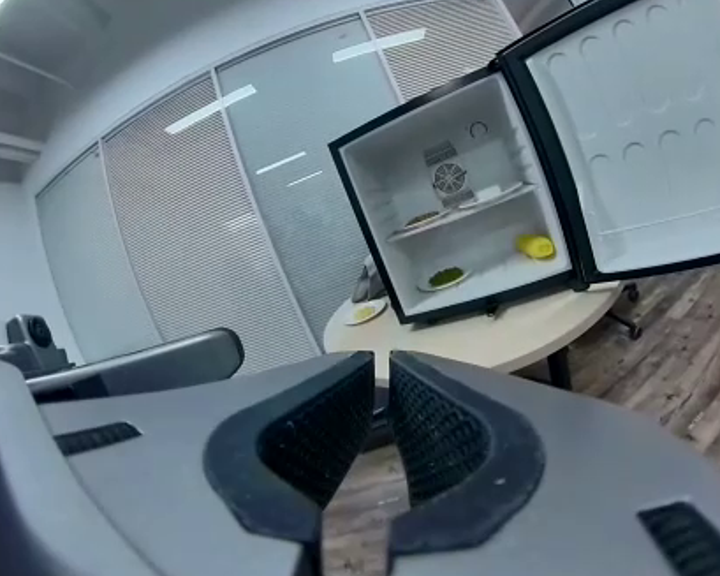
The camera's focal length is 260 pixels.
The vector from the spot at pixel (183, 124) to the plate at (370, 314) has a length of 1.80 m.
The distance separating the spot at pixel (509, 169) and the spot at pixel (532, 113) is roughly 0.27 m.
From the spot at pixel (291, 27) to the spot at pixel (458, 196) it is 1.78 m.
In this image, the depth of the plate at (370, 314) is roughly 0.85 m.
Comparing the spot at pixel (509, 169) and the spot at pixel (257, 254), the more distant object is the spot at pixel (257, 254).
The spot at pixel (532, 113) appears at a camera distance of 0.33 m.
The distance between the camera and the spot at pixel (291, 27) comes out to 1.24 m.
The spot at pixel (263, 361) is at a depth of 1.83 m.
